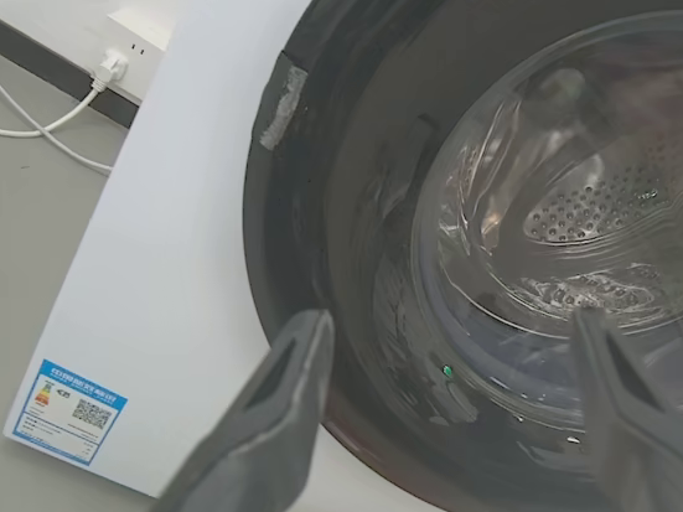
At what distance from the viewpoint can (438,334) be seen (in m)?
0.435

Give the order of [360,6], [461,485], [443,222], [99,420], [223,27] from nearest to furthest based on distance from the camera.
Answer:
[360,6], [223,27], [443,222], [461,485], [99,420]

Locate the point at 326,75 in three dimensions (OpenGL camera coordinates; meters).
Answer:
(-0.007, 0.094, -0.330)

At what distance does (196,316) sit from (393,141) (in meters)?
0.211

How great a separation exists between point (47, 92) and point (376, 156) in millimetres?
904

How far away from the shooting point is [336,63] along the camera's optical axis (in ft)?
1.073

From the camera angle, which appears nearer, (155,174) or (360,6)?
(360,6)

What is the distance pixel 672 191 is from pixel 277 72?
27.7 centimetres

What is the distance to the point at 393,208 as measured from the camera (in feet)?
1.260

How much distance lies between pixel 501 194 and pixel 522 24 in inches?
4.95

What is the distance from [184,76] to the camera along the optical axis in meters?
0.378

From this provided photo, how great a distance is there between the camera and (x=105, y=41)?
1.060 m

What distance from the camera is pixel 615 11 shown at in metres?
0.307

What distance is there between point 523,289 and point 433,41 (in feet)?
0.695

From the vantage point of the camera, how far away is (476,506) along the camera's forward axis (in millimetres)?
473

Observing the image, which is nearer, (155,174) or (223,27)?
(223,27)

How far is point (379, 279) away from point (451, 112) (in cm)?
12.0

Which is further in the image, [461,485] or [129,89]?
[129,89]

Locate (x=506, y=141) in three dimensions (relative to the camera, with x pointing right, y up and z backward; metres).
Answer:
(0.105, 0.074, -0.384)

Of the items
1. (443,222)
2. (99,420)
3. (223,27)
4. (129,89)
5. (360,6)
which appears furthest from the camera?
(129,89)

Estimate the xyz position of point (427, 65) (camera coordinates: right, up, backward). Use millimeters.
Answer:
(46, 103, -329)

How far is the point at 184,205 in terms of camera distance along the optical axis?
16.70 inches

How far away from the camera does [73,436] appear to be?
1.908 ft
